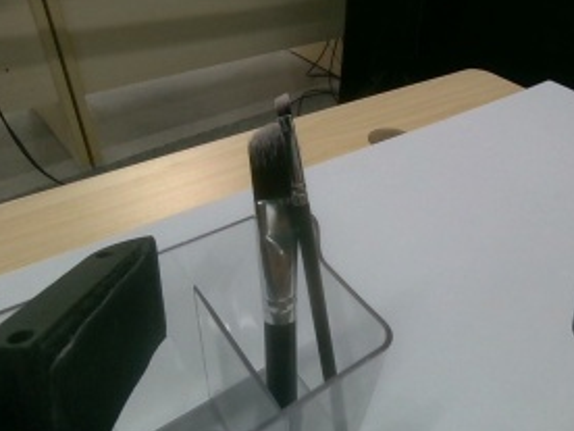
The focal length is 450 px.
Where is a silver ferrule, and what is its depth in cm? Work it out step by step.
Position in the image: (277, 240)
Opposite edges: (274, 201), (284, 324)
Size in pixels = sqrt((284 - 274)**2 + (324 - 201)**2) = 123 px
Physical size ~ 4.3 cm
Distance = focal length * physical size / size in pixels = 450 * 4.3 / 123 = 15.7 cm
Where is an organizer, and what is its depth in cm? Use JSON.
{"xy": [204, 423], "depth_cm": 19.8}
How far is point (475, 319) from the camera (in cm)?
26.1
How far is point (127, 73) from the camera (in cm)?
132.6
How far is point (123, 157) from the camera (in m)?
1.451
